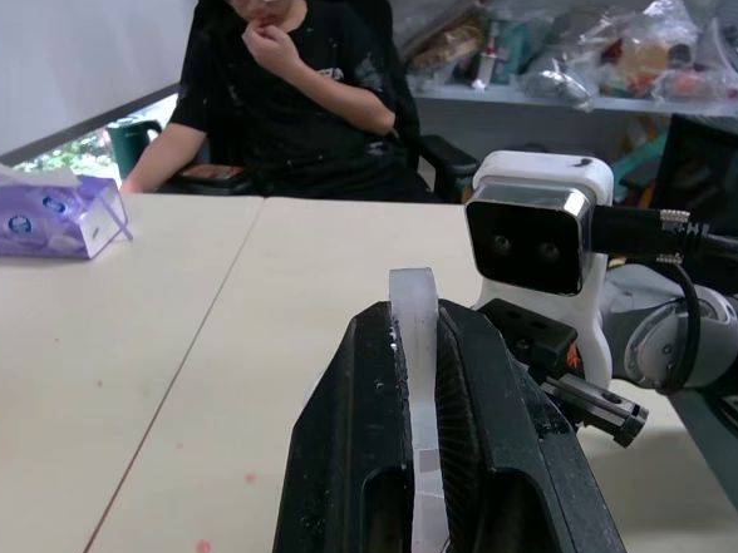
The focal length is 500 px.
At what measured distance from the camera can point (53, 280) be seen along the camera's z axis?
481mm

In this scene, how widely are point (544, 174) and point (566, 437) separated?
13.3 centimetres

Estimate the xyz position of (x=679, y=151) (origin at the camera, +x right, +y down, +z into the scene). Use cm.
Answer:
(56.5, -22.9, 89.7)

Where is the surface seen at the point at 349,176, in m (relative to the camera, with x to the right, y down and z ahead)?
(-0.043, -0.221, 1.091)

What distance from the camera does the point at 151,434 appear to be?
0.323 m

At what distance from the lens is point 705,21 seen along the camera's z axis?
1314 mm

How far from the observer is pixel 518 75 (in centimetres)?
142.0

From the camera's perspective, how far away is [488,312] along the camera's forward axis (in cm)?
22.3

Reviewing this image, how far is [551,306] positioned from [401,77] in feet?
3.667

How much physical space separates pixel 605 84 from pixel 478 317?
1.526m

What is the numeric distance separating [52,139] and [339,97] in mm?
618

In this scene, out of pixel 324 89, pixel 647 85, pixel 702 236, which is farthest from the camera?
pixel 647 85

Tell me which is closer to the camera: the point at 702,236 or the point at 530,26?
the point at 702,236

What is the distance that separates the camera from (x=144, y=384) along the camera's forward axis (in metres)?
0.363

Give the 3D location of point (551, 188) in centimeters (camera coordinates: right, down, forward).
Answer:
(6.4, -3.1, 17.5)

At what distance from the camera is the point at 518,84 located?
1.418 m

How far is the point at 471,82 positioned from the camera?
4.727ft

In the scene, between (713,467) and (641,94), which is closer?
(713,467)

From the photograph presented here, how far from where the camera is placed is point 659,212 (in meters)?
0.176

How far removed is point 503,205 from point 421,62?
1.397 meters

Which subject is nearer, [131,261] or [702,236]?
[702,236]

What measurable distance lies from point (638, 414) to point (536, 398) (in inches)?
9.08

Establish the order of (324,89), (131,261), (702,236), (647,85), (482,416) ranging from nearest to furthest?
(482,416)
(702,236)
(131,261)
(324,89)
(647,85)
